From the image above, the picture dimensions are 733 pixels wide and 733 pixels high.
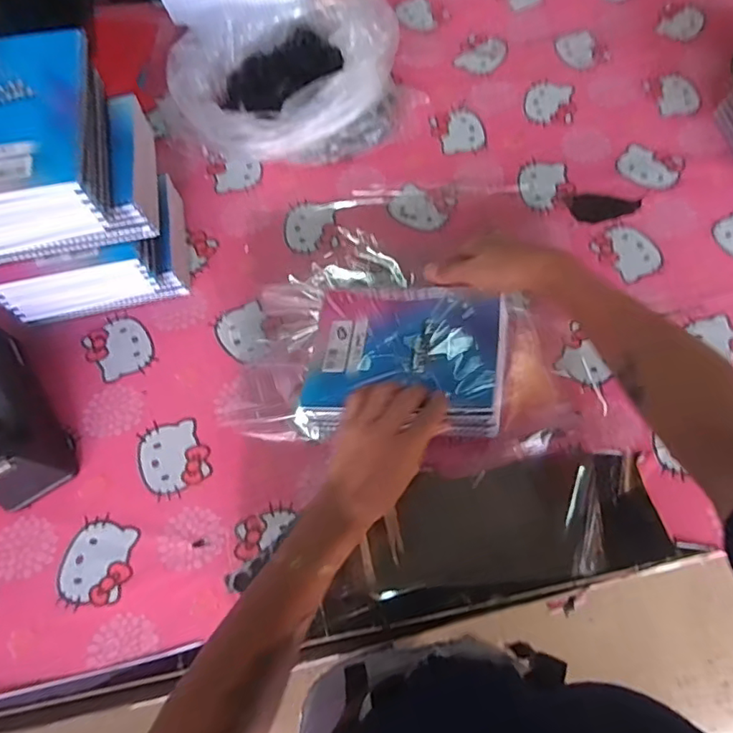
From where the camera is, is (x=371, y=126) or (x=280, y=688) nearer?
(x=280, y=688)

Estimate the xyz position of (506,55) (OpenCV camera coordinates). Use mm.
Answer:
(221, -481, 857)

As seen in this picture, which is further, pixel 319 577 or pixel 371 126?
pixel 371 126

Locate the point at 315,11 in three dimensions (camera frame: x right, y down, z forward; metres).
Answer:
(-0.067, -0.492, 0.787)

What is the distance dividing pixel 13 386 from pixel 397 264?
453 millimetres

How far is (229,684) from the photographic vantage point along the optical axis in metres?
0.398

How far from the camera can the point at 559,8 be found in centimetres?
89.8

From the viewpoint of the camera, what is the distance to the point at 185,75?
79.2 centimetres

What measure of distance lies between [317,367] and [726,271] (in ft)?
1.713

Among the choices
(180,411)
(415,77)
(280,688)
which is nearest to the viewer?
(280,688)

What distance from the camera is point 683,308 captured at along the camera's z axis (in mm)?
667

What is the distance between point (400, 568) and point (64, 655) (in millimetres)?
335

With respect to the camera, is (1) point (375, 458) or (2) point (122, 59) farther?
(2) point (122, 59)

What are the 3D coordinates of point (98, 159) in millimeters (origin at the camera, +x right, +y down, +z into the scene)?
(-252, -197, 556)

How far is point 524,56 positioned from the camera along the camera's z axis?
2.805 ft

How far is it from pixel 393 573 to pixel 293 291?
1.165ft

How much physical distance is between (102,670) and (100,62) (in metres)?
0.850

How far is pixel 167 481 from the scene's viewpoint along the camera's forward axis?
630 mm

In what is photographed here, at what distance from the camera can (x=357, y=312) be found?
2.029 feet

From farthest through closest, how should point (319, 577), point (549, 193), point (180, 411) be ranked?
point (549, 193) > point (180, 411) > point (319, 577)

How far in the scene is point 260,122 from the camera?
74.4 cm

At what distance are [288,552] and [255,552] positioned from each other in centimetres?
13.6

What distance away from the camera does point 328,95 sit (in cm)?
70.7
